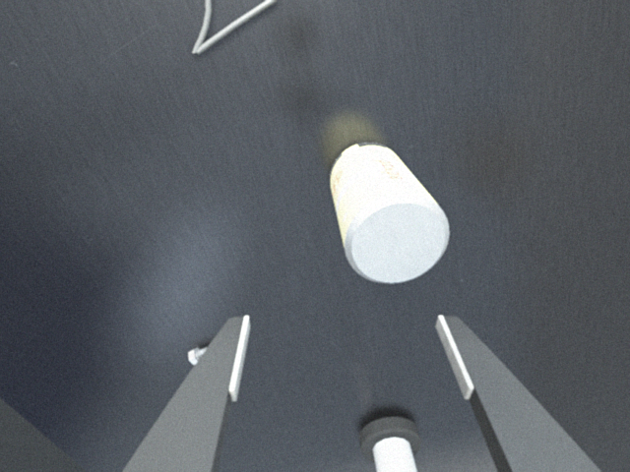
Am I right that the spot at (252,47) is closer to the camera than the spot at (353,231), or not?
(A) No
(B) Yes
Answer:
(A) No
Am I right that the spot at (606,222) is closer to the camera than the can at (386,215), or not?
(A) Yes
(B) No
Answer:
(B) No
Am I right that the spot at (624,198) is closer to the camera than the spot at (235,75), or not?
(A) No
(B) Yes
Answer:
(A) No
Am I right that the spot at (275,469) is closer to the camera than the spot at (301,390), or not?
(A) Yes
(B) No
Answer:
(B) No
